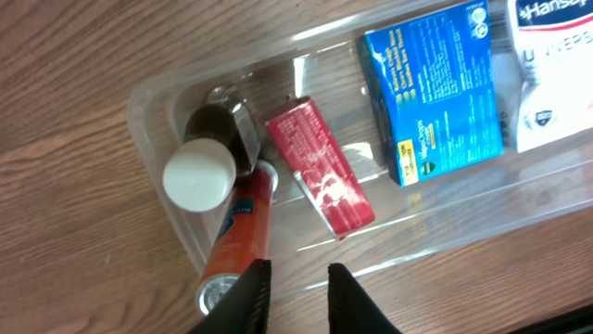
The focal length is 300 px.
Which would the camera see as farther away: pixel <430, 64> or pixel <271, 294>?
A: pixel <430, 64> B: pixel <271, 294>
B: pixel <271, 294>
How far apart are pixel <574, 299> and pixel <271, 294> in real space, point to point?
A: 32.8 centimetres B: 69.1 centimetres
A: 32.8 centimetres
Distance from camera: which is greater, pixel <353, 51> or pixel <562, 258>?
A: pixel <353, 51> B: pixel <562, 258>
B: pixel <562, 258>
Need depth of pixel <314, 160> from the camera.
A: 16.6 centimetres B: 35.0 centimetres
A: 16.6 centimetres
